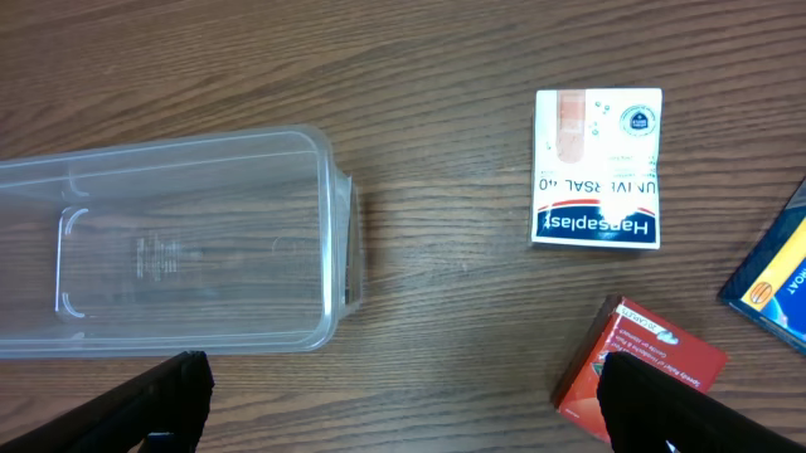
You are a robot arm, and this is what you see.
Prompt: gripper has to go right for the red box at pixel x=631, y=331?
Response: yes

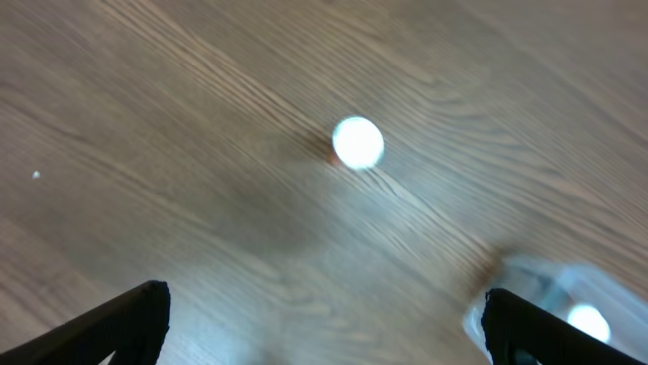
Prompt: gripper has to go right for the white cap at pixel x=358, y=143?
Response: yes

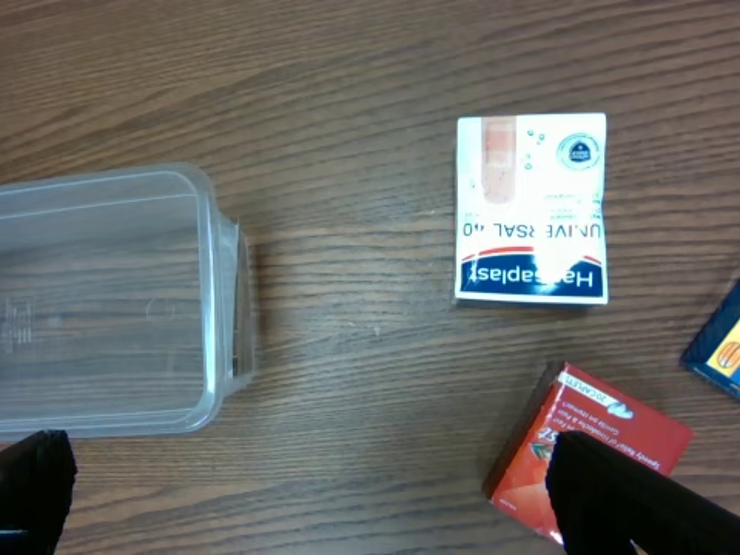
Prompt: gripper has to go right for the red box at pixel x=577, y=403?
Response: yes

